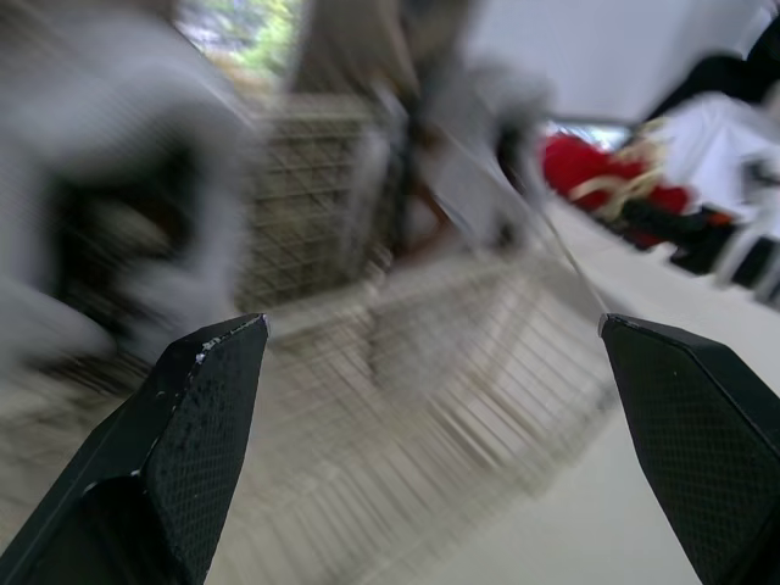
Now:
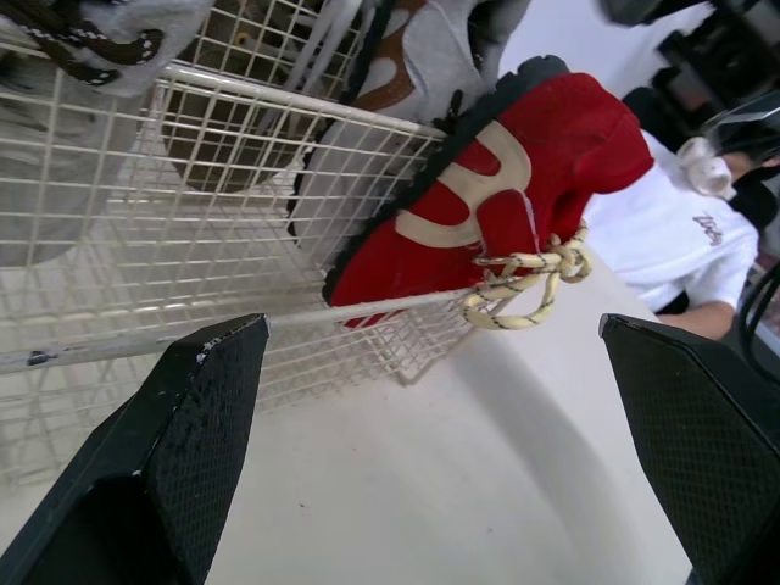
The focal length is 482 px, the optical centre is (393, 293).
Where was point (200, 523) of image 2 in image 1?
on the gripper
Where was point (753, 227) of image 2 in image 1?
out of view
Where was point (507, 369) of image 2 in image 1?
hidden
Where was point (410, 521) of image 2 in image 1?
out of view
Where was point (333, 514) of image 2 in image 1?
out of view
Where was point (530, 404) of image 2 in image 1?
hidden
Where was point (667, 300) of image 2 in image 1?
out of view
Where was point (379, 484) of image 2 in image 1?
out of view
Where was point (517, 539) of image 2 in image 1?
out of view
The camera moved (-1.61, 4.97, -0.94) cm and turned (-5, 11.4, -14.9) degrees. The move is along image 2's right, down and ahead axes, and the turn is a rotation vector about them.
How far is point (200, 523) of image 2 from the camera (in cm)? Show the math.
Match in image 1: it moves with the camera, so can't triangulate
Depth ≈ 6.7 cm
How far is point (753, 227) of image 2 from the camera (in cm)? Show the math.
Match in image 1: out of view, so can't triangulate
Depth ≈ 115.5 cm
